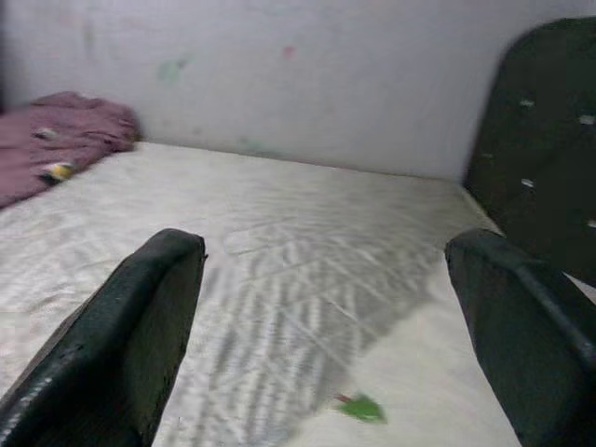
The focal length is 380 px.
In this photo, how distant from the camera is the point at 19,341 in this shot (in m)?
0.568

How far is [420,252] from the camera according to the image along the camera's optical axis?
3.052 ft

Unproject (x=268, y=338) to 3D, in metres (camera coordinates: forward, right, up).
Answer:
(0.624, -0.049, -0.194)

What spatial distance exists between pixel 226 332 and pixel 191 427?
0.555 feet

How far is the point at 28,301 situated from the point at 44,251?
0.533ft

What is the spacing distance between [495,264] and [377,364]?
15.68 inches

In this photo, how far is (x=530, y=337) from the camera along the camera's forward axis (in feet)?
0.228

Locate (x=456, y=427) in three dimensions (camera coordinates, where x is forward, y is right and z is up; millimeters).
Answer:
(347, 145, -190)

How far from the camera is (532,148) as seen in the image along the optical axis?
0.983 m

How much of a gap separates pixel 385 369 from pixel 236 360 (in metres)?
0.246

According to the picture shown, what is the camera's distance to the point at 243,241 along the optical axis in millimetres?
885

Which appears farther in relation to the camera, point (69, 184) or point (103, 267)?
point (69, 184)

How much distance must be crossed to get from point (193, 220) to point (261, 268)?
0.861 ft

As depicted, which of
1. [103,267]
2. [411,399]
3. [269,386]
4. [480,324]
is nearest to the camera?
[480,324]

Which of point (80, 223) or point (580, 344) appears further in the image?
point (80, 223)

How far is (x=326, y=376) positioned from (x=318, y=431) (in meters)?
0.200

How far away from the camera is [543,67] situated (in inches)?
38.72

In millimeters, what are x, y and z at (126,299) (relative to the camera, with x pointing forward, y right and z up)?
(64, -29, -13)

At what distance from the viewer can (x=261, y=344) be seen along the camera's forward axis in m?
0.610

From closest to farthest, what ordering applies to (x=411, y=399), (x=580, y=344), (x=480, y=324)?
(x=580, y=344) < (x=480, y=324) < (x=411, y=399)

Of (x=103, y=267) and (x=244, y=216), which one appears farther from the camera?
(x=244, y=216)

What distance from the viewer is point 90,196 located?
1012 mm

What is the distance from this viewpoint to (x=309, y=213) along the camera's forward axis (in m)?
1.056
